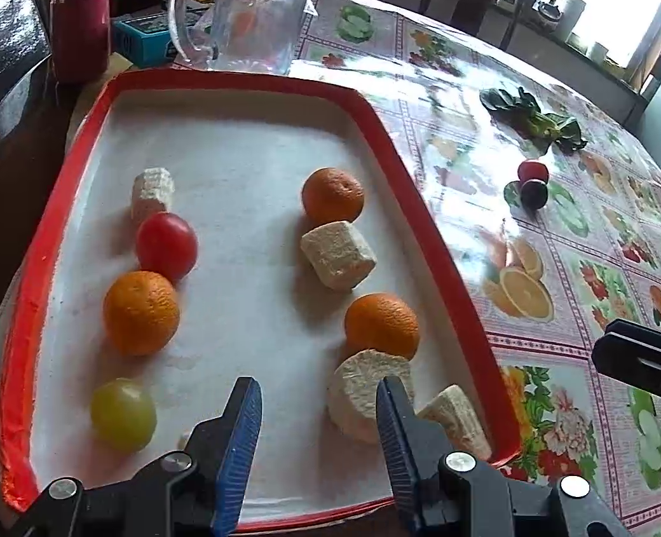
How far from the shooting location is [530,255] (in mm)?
280

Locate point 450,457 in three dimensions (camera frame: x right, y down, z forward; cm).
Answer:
(2.7, 4.1, 7.6)

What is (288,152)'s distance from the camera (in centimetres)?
27.1

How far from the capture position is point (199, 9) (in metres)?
0.371

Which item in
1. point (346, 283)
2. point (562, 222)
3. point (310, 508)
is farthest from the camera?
point (562, 222)

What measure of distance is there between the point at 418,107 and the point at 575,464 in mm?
363

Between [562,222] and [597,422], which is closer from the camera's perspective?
[597,422]

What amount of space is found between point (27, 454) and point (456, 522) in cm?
14.3

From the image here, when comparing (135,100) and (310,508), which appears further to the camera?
(135,100)

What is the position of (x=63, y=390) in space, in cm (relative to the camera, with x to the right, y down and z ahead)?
(-11.1, 5.0, 13.0)

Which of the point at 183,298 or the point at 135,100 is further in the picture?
the point at 135,100

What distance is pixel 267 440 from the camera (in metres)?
0.146

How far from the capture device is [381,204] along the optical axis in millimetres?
260

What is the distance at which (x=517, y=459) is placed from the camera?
0.169 m

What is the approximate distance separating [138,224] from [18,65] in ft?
1.850

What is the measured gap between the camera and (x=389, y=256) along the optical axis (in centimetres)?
23.1

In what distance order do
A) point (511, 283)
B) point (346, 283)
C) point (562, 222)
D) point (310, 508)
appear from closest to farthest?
point (310, 508) < point (346, 283) < point (511, 283) < point (562, 222)

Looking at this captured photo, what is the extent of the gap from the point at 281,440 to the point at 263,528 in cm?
5.0

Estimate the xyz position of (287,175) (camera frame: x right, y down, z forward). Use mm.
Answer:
(-28, -62, 254)

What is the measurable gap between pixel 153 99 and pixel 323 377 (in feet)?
0.807

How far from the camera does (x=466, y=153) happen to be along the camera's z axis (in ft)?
1.169

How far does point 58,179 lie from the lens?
0.535 ft

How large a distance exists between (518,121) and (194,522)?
538mm
